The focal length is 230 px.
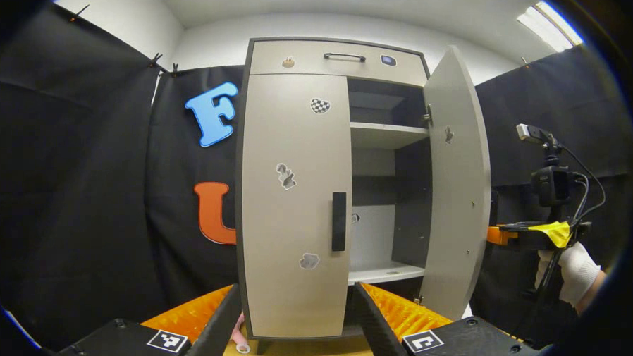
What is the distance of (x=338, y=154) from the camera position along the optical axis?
0.50 meters

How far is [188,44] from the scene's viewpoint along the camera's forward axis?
132.3 cm

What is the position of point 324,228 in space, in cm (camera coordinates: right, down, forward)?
(1.9, 12.5, 48.5)

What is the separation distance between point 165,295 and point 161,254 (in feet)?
0.79

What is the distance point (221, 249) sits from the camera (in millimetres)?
871

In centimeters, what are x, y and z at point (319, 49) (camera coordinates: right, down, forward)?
(1.4, -39.8, 52.4)

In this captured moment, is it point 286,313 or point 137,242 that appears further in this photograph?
point 137,242

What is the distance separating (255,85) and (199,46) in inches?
58.58

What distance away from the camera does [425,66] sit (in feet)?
1.83

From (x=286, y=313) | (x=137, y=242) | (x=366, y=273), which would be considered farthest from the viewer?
(x=137, y=242)

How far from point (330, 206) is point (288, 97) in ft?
0.99

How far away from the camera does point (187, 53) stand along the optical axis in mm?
1313

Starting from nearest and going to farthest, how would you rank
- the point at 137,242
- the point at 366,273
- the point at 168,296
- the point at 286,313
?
the point at 286,313 < the point at 366,273 < the point at 137,242 < the point at 168,296

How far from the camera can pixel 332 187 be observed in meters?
0.49

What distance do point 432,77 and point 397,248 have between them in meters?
0.66

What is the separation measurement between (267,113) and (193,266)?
83.5 centimetres

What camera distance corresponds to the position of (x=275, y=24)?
4.647 ft

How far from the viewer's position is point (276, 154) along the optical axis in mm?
481

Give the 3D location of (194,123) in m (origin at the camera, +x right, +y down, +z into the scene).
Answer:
(-0.567, -0.298, 0.920)

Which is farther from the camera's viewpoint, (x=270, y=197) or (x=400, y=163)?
(x=400, y=163)

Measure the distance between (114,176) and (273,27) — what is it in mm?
1644

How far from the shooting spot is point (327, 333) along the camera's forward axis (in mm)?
468

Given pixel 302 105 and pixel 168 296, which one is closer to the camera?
pixel 302 105
